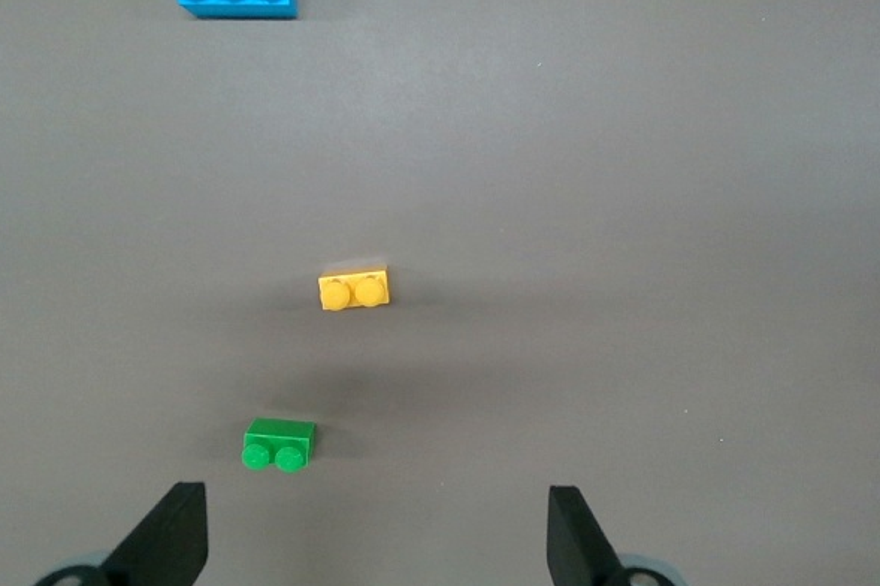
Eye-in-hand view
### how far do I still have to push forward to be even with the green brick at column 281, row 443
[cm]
38.5

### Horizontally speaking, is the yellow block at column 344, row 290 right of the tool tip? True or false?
False.

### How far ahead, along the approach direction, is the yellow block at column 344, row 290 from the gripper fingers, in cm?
36.7

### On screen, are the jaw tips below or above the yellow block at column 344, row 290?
Below.

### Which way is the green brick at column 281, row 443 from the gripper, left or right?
left

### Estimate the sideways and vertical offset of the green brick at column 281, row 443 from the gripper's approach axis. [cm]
12.1 to the left / 13.1 down

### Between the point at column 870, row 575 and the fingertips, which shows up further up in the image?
The fingertips.

